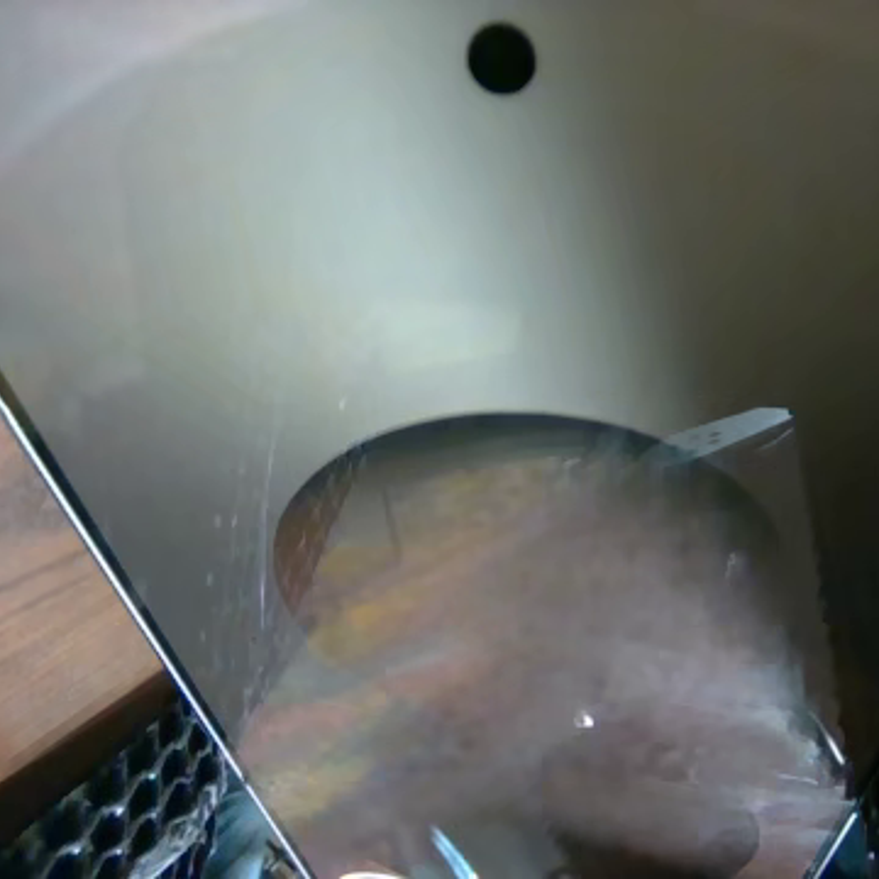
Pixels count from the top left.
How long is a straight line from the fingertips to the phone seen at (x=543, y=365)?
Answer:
The phone seen at (x=543, y=365) is 0.048 m away.
